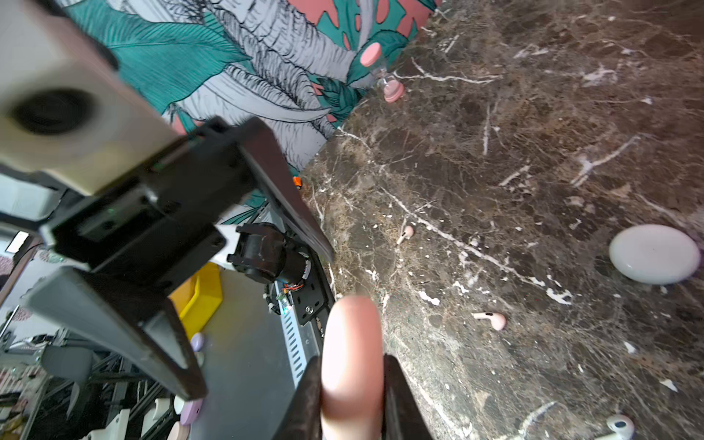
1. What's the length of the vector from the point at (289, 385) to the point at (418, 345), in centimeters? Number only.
24.5
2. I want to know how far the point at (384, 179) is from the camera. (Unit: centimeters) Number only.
46.7
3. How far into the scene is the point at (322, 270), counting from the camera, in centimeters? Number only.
47.9
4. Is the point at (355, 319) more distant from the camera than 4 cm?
yep
